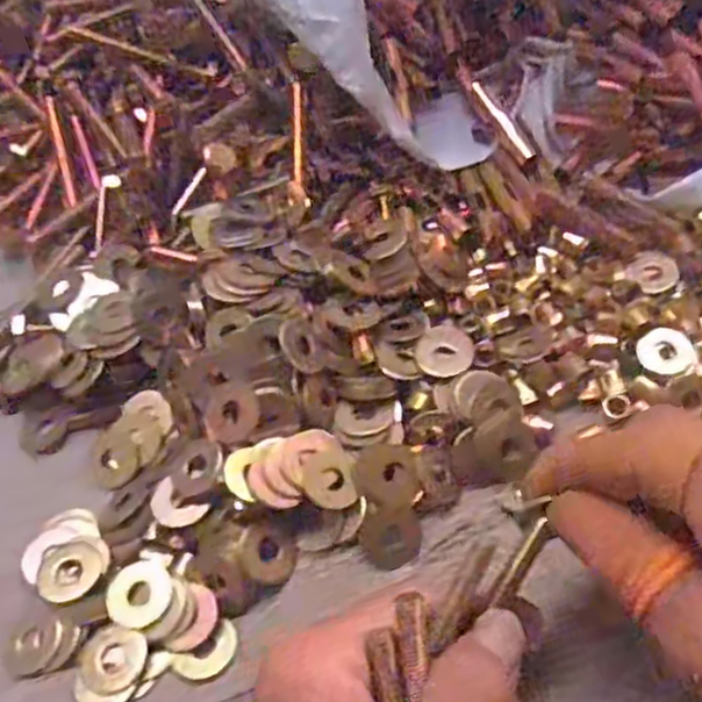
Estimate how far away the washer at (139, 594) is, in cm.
26.5
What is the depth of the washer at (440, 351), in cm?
30.4
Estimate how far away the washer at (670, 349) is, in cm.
30.5
